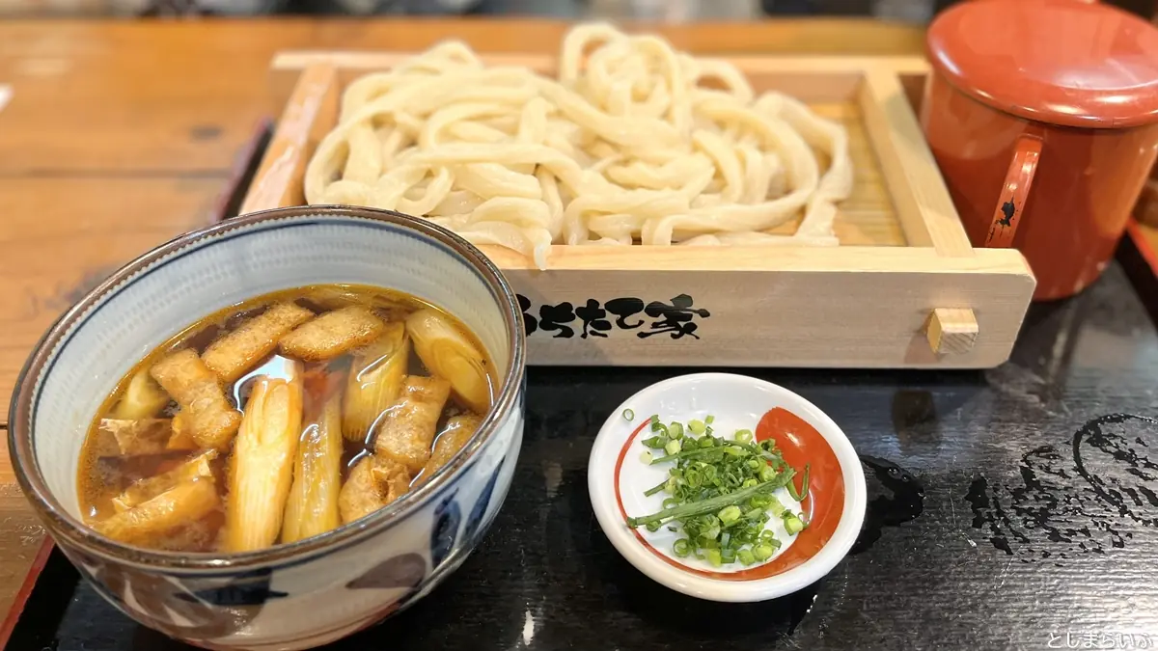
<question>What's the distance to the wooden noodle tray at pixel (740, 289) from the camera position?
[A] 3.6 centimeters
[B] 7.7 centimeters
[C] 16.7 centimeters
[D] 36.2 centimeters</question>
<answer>D</answer>
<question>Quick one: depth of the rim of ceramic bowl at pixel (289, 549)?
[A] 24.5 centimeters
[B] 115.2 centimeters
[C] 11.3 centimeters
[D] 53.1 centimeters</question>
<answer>A</answer>
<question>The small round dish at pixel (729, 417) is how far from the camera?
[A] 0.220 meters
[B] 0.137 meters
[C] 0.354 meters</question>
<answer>C</answer>
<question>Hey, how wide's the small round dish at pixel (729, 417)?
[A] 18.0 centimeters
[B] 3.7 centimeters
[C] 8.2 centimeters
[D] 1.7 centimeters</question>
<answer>C</answer>
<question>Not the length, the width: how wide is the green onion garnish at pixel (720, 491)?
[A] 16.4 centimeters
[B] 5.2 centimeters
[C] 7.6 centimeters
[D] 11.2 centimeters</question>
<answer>B</answer>
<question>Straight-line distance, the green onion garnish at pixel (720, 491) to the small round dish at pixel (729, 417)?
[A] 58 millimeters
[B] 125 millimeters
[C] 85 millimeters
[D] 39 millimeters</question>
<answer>D</answer>
